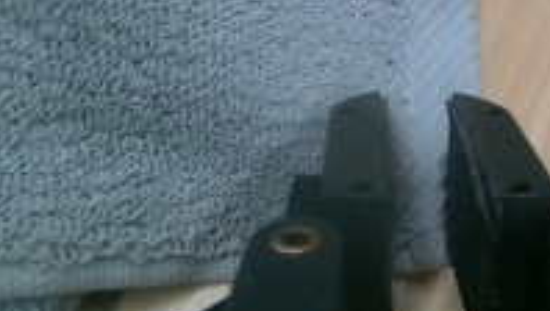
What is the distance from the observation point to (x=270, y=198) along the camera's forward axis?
102mm

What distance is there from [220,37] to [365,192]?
0.054 metres

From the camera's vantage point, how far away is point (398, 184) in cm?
10.6

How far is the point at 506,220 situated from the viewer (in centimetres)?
7.3

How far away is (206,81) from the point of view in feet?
0.365

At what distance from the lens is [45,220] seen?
97 mm

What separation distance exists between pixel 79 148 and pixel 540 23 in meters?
0.109

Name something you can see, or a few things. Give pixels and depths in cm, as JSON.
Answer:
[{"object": "towel", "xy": [90, 12], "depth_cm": 11.3}]

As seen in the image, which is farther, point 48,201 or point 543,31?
point 543,31

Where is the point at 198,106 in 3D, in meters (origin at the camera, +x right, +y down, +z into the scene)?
(-0.013, -0.009, 0.108)

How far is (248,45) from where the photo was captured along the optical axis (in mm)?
120

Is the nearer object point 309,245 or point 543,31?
point 309,245

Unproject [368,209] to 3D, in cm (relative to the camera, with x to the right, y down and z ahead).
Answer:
(1.2, 0.7, 7.7)

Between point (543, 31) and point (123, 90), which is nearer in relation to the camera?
point (123, 90)

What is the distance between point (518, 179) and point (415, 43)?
0.059 meters

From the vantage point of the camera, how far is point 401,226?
10.3cm

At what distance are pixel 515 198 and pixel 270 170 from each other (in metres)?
0.044

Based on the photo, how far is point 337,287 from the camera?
0.211ft
